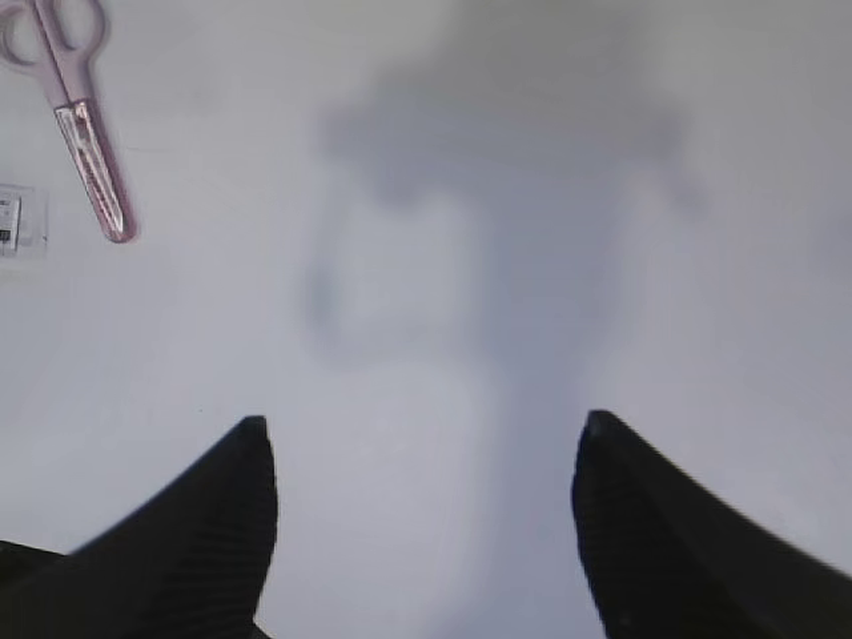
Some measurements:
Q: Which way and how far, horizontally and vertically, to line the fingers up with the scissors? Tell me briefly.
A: Translate 16.7 centimeters left and 4.2 centimeters up.
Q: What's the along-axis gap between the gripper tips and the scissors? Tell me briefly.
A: About 23.5 centimeters.
